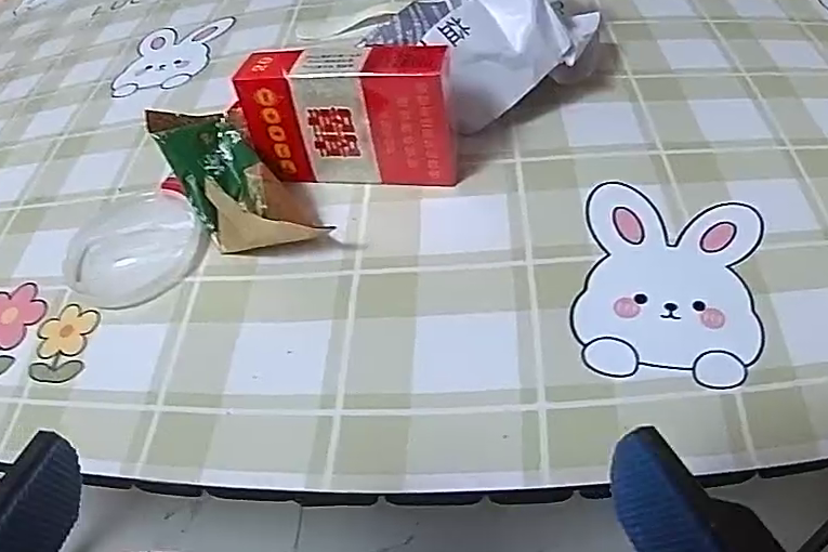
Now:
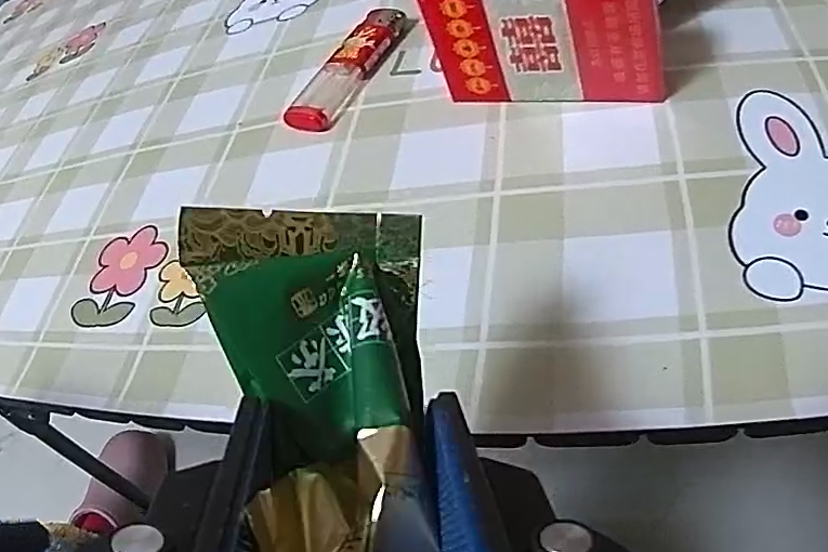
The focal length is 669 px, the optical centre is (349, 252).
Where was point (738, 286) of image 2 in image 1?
[576, 363]
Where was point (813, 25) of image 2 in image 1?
[670, 120]
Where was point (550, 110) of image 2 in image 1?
[409, 196]
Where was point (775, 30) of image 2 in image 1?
[633, 124]
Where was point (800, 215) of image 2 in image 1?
[639, 299]
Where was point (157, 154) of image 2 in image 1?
[39, 212]
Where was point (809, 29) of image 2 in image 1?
[665, 124]
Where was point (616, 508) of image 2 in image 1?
out of view
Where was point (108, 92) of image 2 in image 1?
out of view
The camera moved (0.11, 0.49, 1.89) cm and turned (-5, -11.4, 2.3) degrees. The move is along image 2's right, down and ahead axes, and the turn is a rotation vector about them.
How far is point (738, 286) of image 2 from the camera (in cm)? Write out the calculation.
In image 1: (576, 363)
Lens distortion: too large to triangulate
Estimated depth ≈ 17.2 cm
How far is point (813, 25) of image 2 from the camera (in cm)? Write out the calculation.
In image 1: (670, 120)
Lens distortion: too large to triangulate
Estimated depth ≈ 22.2 cm
